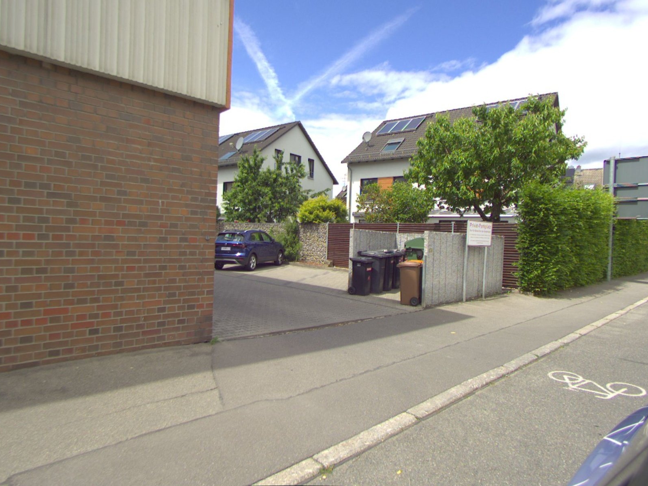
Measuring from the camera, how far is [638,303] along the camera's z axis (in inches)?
430

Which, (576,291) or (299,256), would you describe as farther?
(299,256)

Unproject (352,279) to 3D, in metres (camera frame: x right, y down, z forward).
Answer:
(0.73, 0.90, 10.45)

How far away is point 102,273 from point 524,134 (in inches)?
447

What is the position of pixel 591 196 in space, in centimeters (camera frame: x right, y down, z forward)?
(823, -138, 1309)

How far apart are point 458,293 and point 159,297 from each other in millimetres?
7348

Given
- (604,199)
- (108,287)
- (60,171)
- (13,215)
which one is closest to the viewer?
(13,215)

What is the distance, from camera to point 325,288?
10.8 metres

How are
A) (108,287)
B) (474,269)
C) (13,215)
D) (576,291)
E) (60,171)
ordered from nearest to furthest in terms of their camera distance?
(13,215) < (60,171) < (108,287) < (474,269) < (576,291)

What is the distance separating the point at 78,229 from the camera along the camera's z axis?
13.4 feet

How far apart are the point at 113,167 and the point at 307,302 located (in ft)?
16.7

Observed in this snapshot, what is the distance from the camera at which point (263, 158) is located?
84.4ft

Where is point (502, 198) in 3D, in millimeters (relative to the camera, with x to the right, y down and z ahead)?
(5835, -1416, 13664)

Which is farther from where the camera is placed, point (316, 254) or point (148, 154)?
point (316, 254)

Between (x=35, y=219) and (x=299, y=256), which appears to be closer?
(x=35, y=219)

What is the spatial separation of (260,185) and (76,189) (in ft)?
72.7

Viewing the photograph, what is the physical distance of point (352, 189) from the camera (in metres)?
29.7

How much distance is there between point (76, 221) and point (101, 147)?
825 mm

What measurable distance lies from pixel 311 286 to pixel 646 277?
623 inches

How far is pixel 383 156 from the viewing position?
27586 mm

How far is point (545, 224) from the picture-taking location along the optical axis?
441 inches

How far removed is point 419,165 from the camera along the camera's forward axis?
14968 millimetres

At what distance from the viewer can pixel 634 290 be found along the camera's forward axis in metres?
13.3
